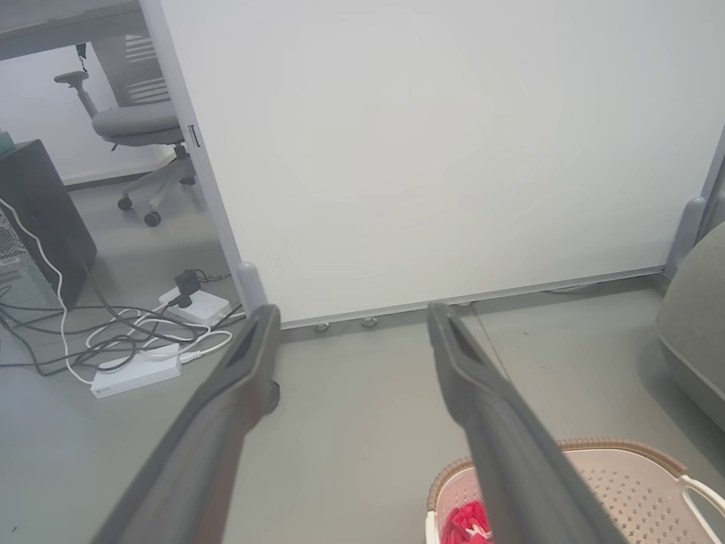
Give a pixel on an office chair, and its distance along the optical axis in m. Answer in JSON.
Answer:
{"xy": [142, 128], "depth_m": 1.676}

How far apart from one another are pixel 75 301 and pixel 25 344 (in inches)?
9.53

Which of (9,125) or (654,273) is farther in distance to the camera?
(9,125)

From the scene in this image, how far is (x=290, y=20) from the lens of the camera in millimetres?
543

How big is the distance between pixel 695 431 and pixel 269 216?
826 mm

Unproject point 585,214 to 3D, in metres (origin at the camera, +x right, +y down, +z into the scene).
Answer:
(0.463, -0.118, 0.763)

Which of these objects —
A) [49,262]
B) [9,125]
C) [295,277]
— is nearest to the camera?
[295,277]

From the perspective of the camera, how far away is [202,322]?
3.246ft

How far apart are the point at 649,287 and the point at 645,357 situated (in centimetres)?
27.0

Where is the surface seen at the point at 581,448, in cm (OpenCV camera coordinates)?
(26.7, 21.5, 43.3)

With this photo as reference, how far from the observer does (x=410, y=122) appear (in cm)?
63.4

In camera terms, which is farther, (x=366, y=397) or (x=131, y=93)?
(x=131, y=93)

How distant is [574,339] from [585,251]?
0.646 feet

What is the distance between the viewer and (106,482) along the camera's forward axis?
24.66 inches

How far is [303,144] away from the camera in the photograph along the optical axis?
2.087 ft

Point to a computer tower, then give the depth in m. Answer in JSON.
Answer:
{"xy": [57, 210], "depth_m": 1.287}

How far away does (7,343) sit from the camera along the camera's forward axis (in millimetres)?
1027

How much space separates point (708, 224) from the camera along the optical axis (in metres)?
0.798

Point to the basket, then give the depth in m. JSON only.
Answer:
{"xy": [639, 483], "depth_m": 0.422}

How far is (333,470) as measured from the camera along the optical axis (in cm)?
60.6

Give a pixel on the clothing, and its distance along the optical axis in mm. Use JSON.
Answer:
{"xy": [467, 522], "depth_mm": 440}
